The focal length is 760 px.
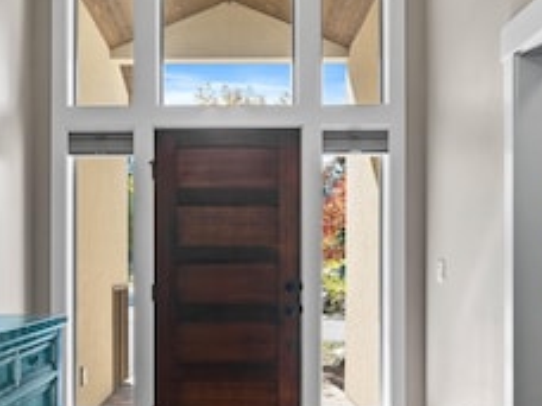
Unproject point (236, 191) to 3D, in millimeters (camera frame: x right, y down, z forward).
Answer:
(-213, -61, 4523)

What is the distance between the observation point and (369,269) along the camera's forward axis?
4.64 m

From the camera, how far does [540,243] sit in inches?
124

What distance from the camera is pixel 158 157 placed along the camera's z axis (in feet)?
14.9

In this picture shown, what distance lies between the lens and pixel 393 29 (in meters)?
4.65

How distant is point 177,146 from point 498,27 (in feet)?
6.39

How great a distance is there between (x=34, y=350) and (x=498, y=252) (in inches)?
78.5

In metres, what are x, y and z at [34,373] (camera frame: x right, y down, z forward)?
(-0.94, 0.68, 2.91)

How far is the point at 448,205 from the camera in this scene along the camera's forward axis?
13.5ft

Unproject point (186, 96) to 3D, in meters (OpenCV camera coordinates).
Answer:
(-0.52, -0.64, 4.63)

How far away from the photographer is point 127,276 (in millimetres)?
4563

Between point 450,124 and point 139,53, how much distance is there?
1869 millimetres

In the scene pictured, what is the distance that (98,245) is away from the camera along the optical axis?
4595 millimetres

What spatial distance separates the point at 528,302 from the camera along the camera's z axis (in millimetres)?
3119

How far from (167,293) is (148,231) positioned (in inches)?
15.2

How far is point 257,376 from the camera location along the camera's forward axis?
4.46m

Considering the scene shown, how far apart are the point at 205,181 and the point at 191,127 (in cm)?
34

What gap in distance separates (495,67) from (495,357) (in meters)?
1.27
